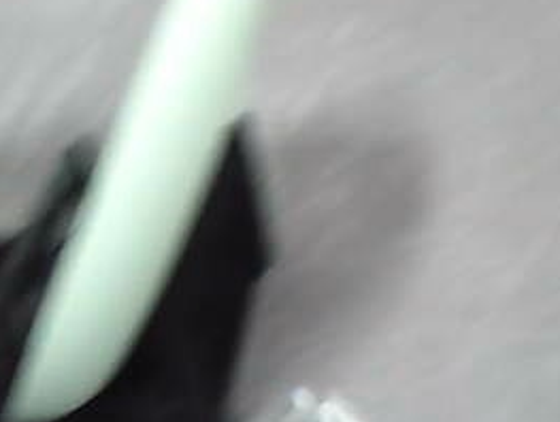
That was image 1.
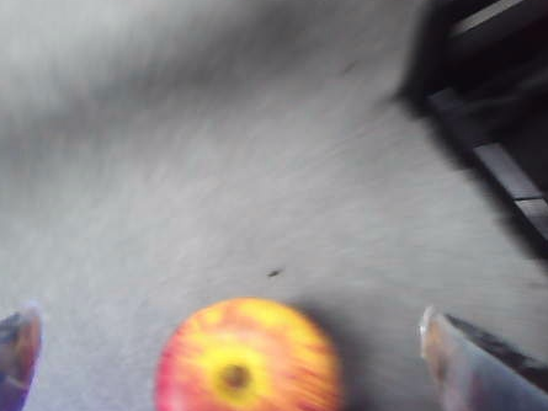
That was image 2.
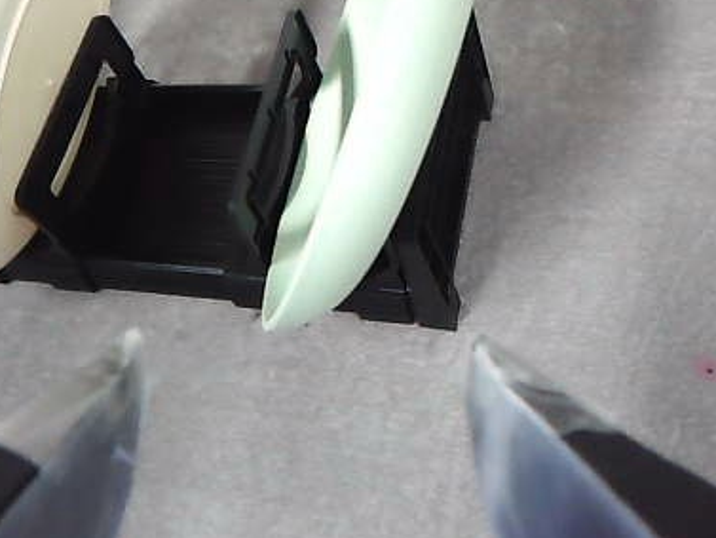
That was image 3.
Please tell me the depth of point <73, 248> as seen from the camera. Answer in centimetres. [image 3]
39.3 cm

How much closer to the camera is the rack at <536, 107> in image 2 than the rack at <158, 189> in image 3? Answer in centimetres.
16.2 cm

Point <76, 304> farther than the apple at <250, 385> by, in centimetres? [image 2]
5.1 cm

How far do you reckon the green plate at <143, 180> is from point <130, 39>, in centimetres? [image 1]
39.8 cm

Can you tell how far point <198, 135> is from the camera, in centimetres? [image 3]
43.8 cm

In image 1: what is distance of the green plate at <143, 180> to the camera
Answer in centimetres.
26.5 cm

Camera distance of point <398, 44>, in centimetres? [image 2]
31.2 cm

